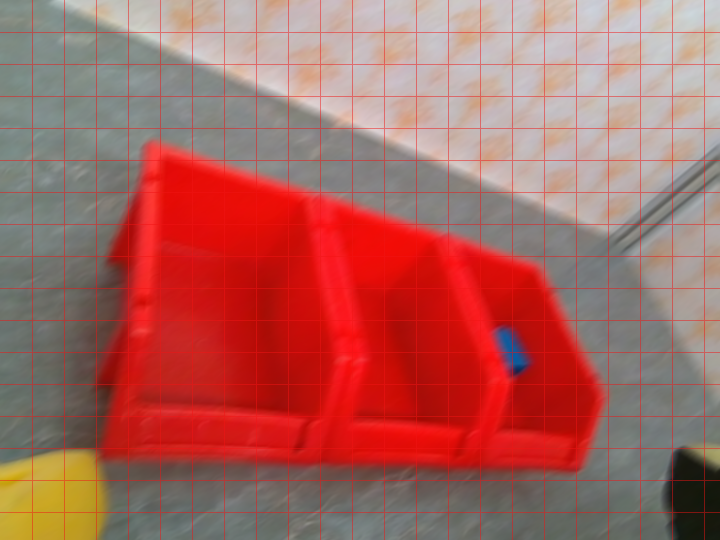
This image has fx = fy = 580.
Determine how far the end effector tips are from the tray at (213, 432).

8.9 inches

